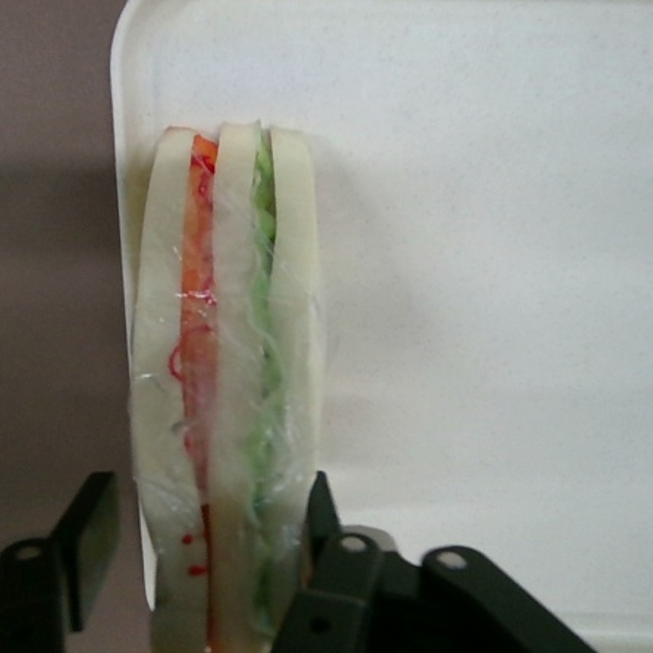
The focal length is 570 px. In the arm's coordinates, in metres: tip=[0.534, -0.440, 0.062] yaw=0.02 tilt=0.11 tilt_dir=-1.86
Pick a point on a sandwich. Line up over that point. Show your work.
Sandwich: at (228, 389)
Going straight down, the gripper lands at: (240, 490)
Offset right in the picture ≈ 0.001 m
Offset up in the picture ≈ 0.043 m
Picture right, in the arm's axes = (cos(yaw), sin(yaw)) = (cos(0.02), sin(0.02)) = (1.000, 0.020)
Picture up, in the arm's axes = (-sin(yaw), cos(yaw)) = (-0.020, 1.000)
Move = offset right × picture right + offset up × picture up = 0.001 × (1.000, 0.020) + 0.043 × (-0.020, 1.000) = (0.000, 0.043) m
Target = tip + move = (0.534, -0.440) + (0.000, 0.043) = (0.534, -0.397) m
Length of the move = √(0.000² + 0.043²) = 0.043 m
Lined up already (within 0.02 m)? 0.043 ≥ 0.02, so no
